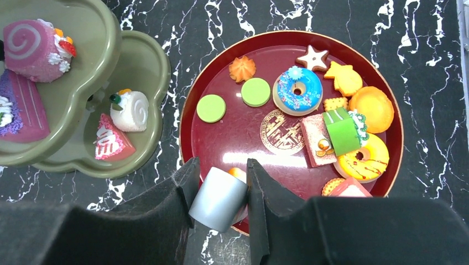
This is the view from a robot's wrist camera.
<question>If I flick the yellow donut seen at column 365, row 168 sideways toward whichever left-or-right border of the image is closest, does it go right or left?</question>
<answer>right</answer>
<question>Which way does the yellow donut travel if it's shoved outward, away from the photo's middle, left or right?</question>
<answer>right</answer>
